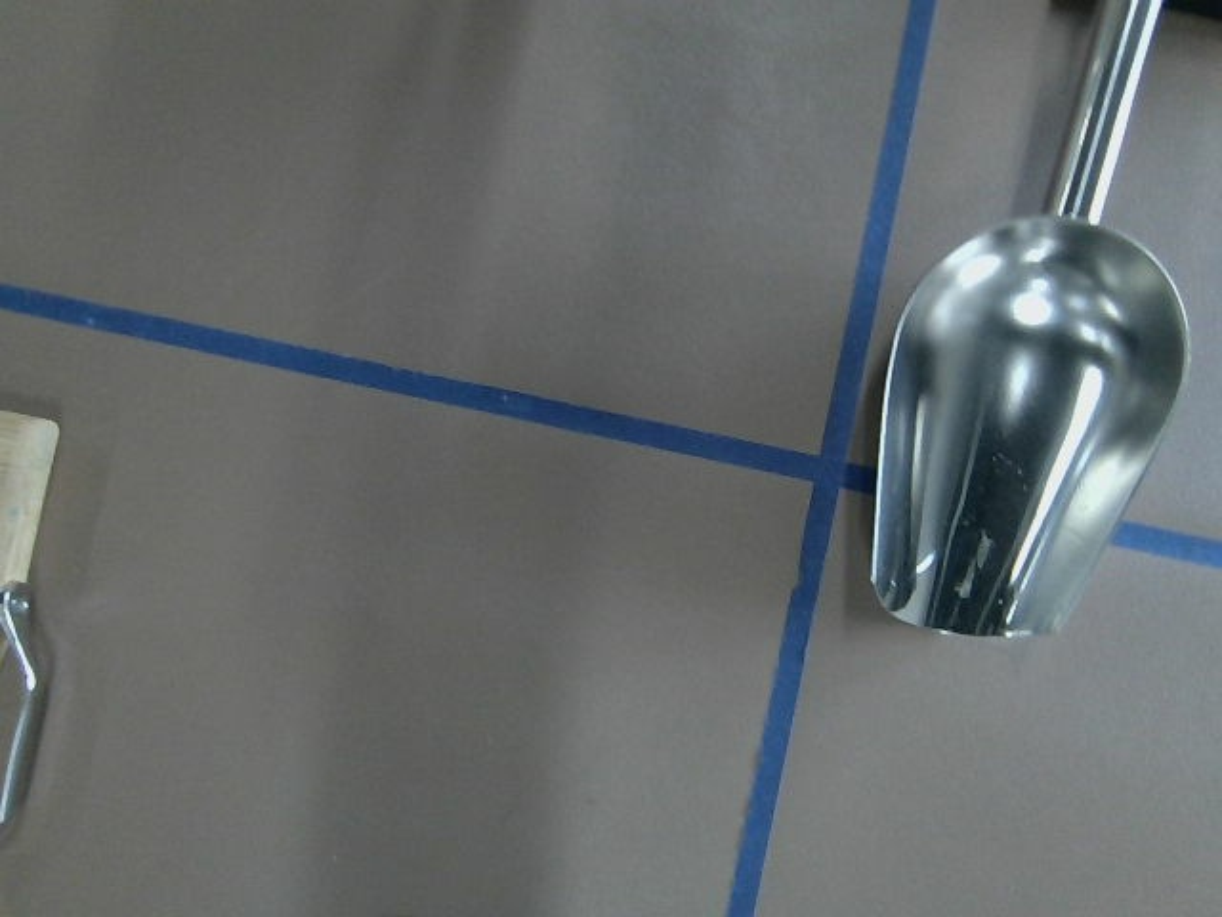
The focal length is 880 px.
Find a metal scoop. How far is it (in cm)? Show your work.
Position in the image: (1041, 348)
Opposite edges: (930, 272), (1184, 371)
Apparent span = √((1184 − 930)² + (371 − 272)²) = 273 px
Actual span ≈ 8.9 cm
Depth = focal length × actual span ÷ apparent span = 880 × 8.9 ÷ 273 = 28.7 cm
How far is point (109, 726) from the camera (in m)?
0.33
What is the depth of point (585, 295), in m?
0.34
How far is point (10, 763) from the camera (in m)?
0.33
